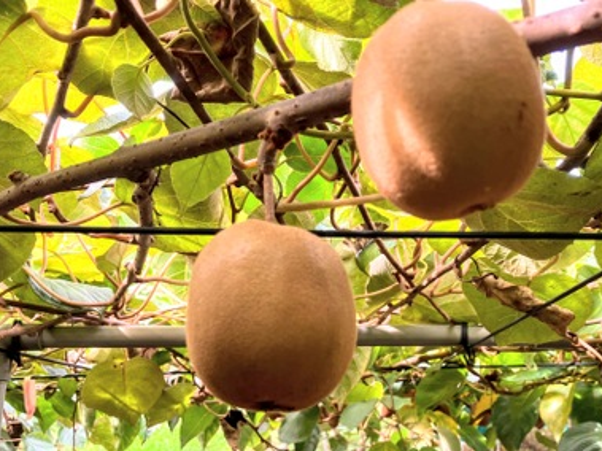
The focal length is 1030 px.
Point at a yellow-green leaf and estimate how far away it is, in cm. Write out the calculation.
Pixel: (124, 388)
Endpoints: (81, 394), (164, 383)
Size in the image = √((164 − 81)² + (394 − 383)²) = 84 px
True size ≈ 10.3 cm
Distance from the camera = focal length × true size / size in the image = 1030 × 10.3 / 84 = 126.3 cm
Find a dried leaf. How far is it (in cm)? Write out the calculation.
Pixel: (524, 302)
Endpoints: (475, 278), (569, 324)
Size in the image = √((569 − 475)² + (324 − 278)²) = 105 px
True size ≈ 9.9 cm
Distance from the camera = focal length × true size / size in the image = 1030 × 9.9 / 105 = 97.1 cm
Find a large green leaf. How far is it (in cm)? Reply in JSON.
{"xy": [544, 212], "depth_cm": 72.0}
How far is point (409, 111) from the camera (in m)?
0.512
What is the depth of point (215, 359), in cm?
58.3
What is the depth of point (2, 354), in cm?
120.5
